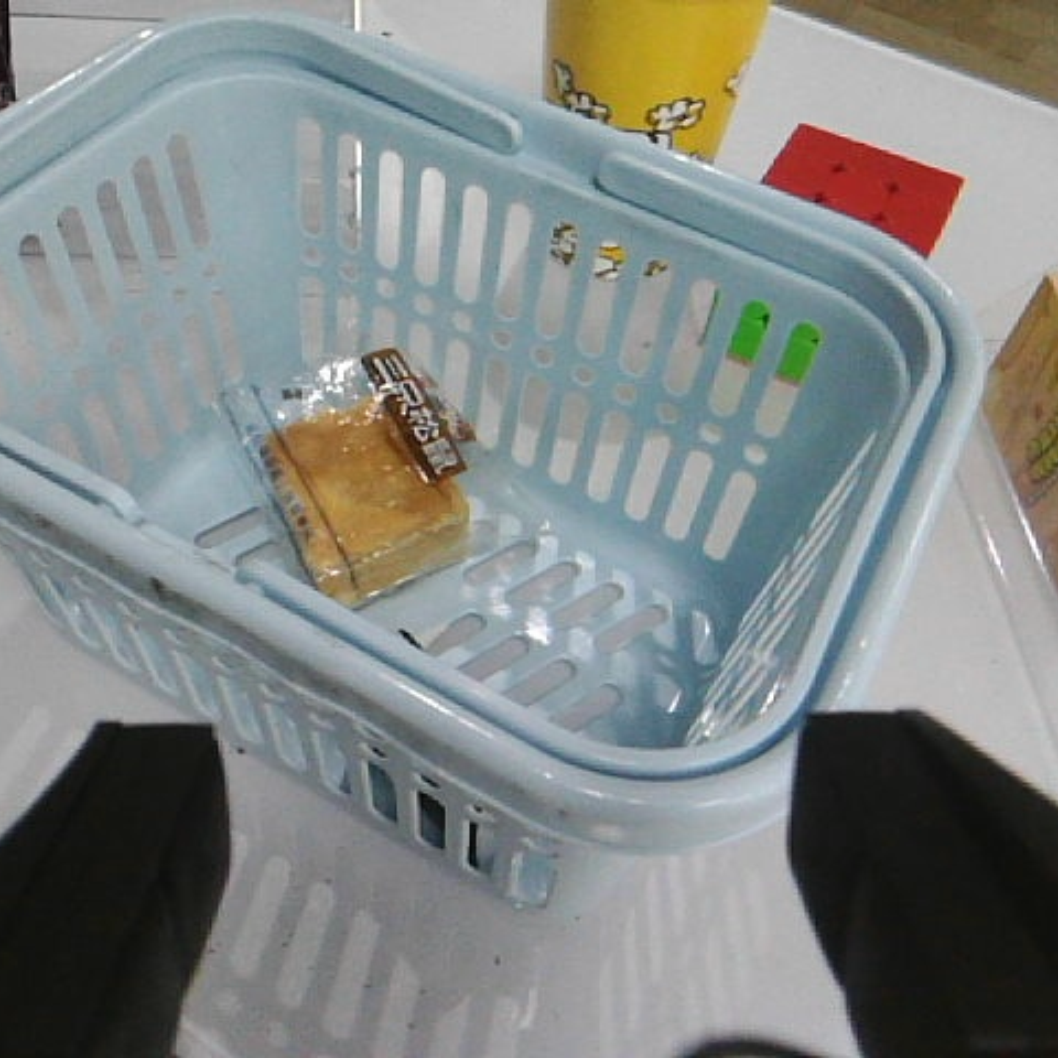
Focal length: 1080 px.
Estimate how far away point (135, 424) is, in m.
0.460
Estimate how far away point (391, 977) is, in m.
0.381
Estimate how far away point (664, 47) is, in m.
0.495
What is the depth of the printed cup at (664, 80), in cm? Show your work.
Physical span ≈ 9.6 cm
Opposite edges: (545, 80), (741, 80)
Span in the image = 741 − 545 = 196 px
Distance from the camera = focal length × physical span / span in the image = 1080 × 9.6 / 196 = 52.9 cm
